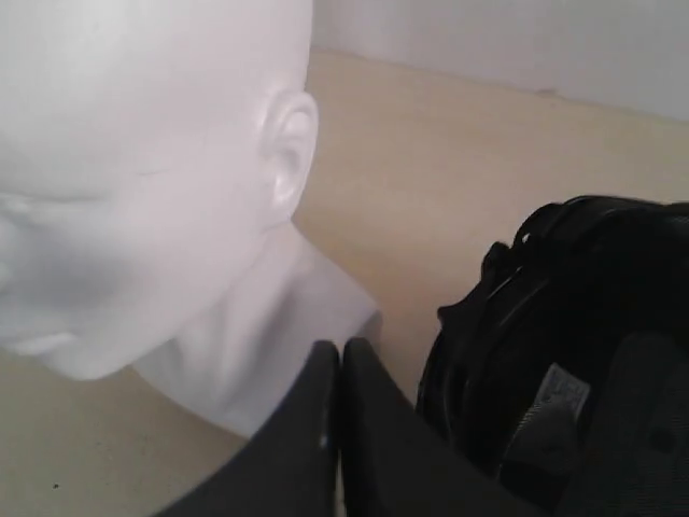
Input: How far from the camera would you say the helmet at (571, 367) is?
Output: 32.4 cm
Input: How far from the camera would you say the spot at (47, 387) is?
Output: 43.9 cm
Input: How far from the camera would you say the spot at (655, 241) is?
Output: 29.0 cm
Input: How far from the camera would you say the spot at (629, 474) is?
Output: 30.2 cm
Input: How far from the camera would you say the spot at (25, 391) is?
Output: 44.0 cm
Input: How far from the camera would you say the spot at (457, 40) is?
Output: 61.7 cm
